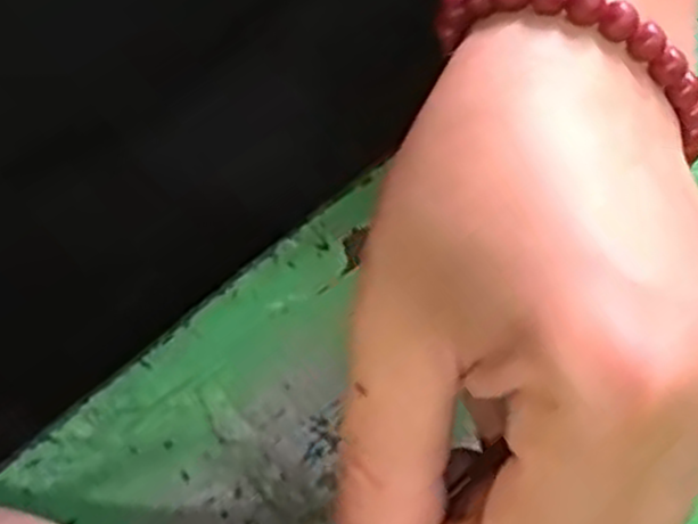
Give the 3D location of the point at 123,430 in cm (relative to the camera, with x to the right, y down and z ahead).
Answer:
(-5.6, 4.3, 27.0)

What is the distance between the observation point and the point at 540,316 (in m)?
0.141

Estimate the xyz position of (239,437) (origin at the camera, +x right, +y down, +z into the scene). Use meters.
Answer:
(-0.025, 0.045, 0.261)

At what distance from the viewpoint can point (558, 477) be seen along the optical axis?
0.453 ft

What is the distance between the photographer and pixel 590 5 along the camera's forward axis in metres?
0.168

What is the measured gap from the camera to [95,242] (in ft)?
1.065

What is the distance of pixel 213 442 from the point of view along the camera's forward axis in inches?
10.42

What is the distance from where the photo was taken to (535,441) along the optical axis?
0.140 metres

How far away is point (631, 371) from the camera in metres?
0.133

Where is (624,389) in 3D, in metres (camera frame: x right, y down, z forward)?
(0.042, 0.019, 0.133)

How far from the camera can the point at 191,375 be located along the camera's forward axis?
0.884 feet

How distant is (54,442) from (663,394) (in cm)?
18.8

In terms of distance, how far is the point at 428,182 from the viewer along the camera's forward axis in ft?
0.537
